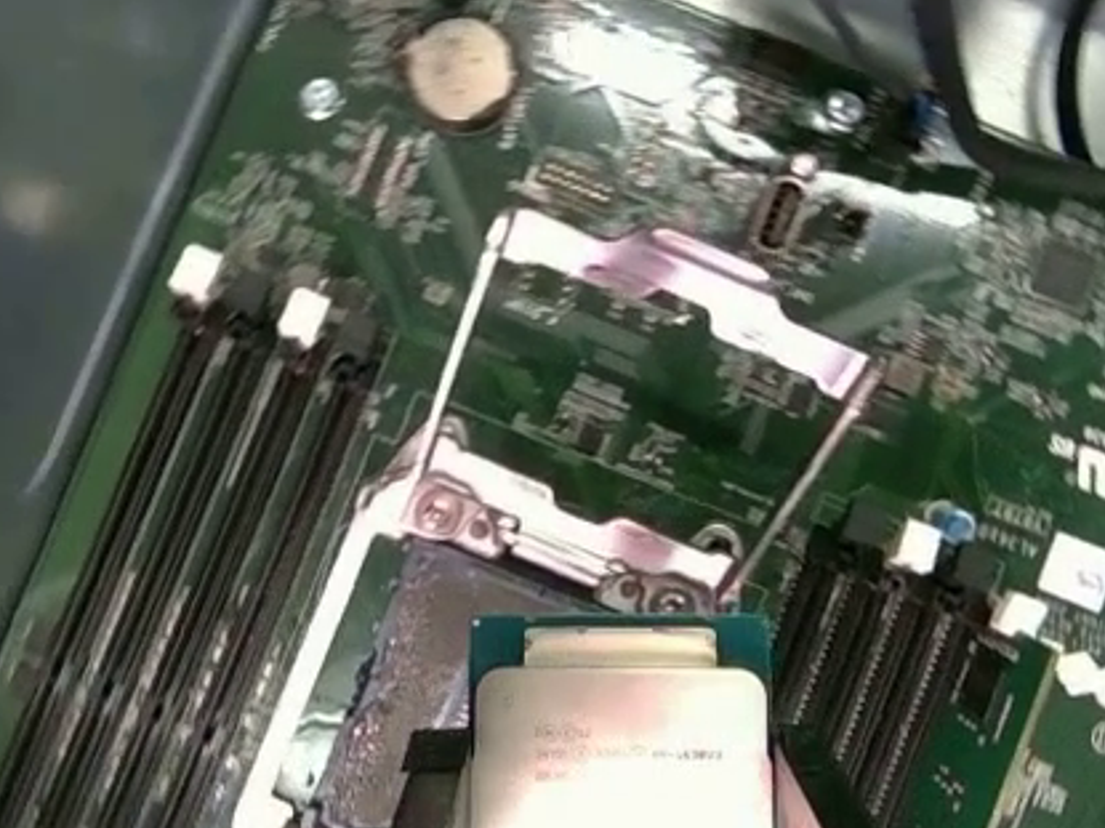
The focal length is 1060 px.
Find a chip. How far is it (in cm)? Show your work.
Location: (1061, 275)
Edges: (1034, 259), (1093, 289)
Size in the image = √((1093 - 1034)² + (289 - 259)²) = 66 px
Actual size ≈ 1.3 cm
Depth = focal length · actual size / size in the image = 1060 · 1.3 / 66 = 20.9 cm
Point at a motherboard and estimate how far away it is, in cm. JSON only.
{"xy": [571, 296], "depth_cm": 20.2}
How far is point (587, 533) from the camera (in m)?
0.194
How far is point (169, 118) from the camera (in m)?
0.188
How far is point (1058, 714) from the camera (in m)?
0.200
